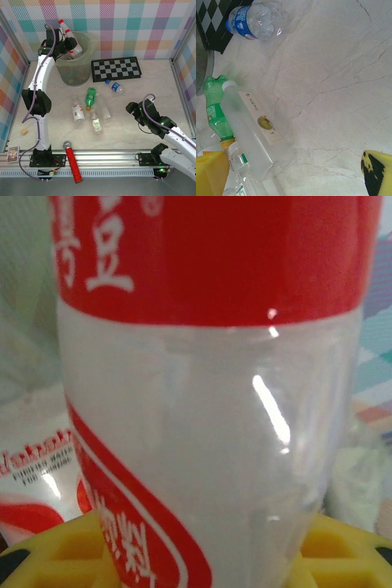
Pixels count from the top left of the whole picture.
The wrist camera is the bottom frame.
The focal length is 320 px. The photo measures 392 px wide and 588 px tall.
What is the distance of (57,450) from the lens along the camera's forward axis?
5.05 inches

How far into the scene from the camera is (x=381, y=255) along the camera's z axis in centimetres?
24.2

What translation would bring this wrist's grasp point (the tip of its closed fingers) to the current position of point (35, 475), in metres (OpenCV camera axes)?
(-0.064, -0.003, 0.032)

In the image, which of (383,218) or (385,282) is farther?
(385,282)

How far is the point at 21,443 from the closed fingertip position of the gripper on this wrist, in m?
0.077

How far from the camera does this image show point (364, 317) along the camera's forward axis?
313 millimetres

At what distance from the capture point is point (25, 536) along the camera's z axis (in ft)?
0.417

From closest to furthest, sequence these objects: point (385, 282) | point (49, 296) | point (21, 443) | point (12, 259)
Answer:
1. point (21, 443)
2. point (12, 259)
3. point (49, 296)
4. point (385, 282)

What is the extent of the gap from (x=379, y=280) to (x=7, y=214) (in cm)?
26.9

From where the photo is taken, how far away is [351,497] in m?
0.154

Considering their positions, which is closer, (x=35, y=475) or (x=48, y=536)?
(x=48, y=536)

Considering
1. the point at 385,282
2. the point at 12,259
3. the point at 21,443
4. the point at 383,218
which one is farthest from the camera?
the point at 385,282

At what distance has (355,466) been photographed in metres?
0.163

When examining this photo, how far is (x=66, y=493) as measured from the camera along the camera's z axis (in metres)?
0.130

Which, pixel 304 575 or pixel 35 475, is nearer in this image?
pixel 304 575

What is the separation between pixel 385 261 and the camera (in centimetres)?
24.7

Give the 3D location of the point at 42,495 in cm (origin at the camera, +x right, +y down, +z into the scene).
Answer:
(-6.1, 4.1, 12.6)

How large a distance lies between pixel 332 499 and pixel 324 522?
0.305 ft

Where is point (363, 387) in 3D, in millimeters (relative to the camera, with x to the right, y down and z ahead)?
(249, -7, 471)

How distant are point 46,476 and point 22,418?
25mm

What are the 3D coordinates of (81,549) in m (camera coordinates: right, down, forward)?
(-0.025, 0.035, 0.070)

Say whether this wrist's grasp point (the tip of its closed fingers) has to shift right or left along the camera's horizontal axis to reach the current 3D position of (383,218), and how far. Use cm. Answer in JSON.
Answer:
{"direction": "right", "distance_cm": 12.4}

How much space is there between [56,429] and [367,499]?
15.2 centimetres

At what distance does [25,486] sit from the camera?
124 millimetres

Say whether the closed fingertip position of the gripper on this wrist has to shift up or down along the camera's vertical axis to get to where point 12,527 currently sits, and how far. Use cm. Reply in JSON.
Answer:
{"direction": "down", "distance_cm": 1.8}

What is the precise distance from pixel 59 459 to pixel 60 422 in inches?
0.58
